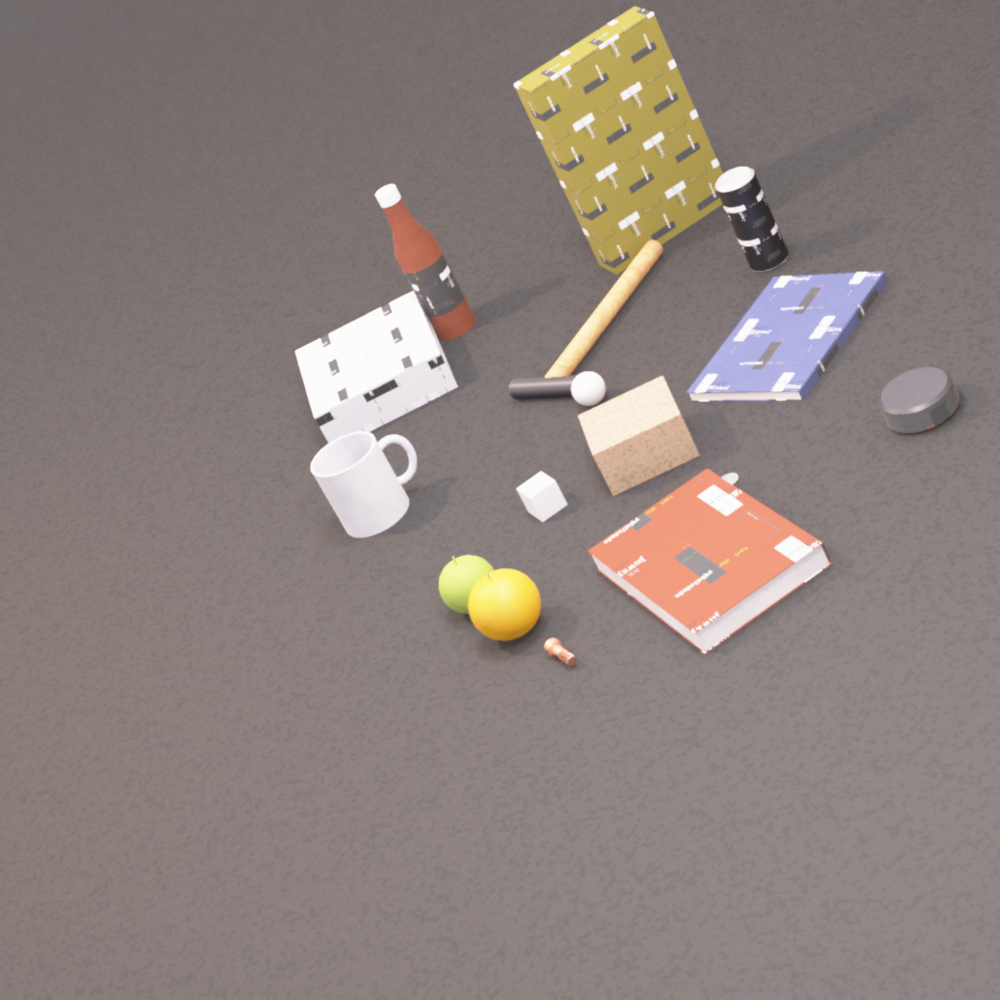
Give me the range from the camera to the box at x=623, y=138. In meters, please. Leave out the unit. 3.13
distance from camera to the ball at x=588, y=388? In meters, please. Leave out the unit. 2.91
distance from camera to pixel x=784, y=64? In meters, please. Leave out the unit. 3.52
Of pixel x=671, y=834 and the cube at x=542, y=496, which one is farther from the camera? cube at x=542, y=496
